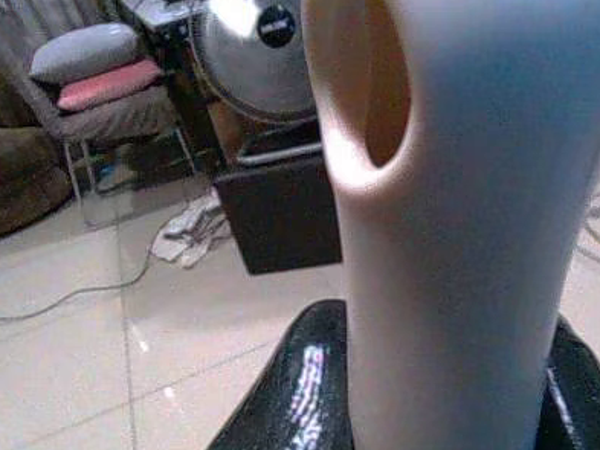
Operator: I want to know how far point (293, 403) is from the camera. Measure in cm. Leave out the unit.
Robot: 6.1
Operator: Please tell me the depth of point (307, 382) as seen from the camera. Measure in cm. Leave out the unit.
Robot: 6.3
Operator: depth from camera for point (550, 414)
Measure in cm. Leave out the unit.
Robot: 6.0
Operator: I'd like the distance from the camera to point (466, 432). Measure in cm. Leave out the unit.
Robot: 5.3
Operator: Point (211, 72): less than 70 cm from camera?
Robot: nope
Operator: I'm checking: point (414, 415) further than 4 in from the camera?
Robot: nope
